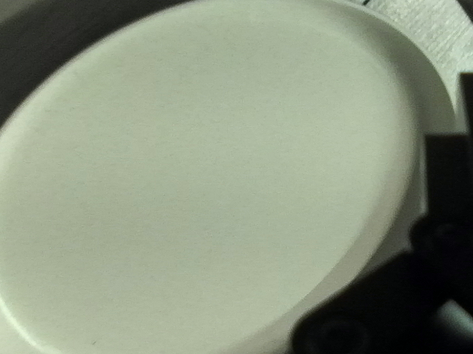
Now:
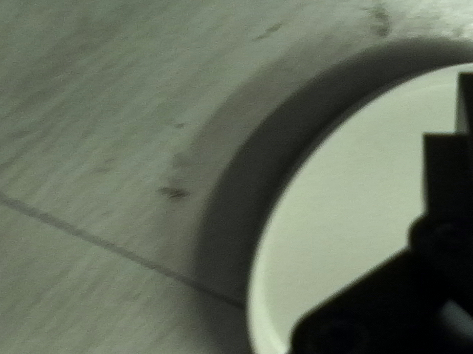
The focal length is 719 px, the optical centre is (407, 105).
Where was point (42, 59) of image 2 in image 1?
out of view
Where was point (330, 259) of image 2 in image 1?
[96, 223]
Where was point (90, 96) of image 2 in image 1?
out of view
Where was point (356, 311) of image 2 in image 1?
on the gripper
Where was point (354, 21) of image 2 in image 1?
out of view
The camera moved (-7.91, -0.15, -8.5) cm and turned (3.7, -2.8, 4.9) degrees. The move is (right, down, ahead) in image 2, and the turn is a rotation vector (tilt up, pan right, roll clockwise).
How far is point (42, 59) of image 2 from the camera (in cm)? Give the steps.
Match in image 1: out of view, so can't triangulate
Depth by eye: about 31.0 cm
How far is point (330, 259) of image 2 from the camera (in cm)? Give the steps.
Match in image 1: (96, 223)
Lens distortion: small
With the camera's turn undone = (96, 223) rotated by (-3.7, 2.8, -4.9) degrees = (146, 293)
Shift in x = 146 - 330 = -184 px
Pixels from centre = 146 - 407 = -261 px
Depth = (focal length * move right - pixels from centre * move ahead) / shift = (719 * (-7.91) - (-261) * (-8.5)) / (-184) = (-5687.29 - 2218.5) / (-184) = -7905.79 / (-184) = 43.0 cm
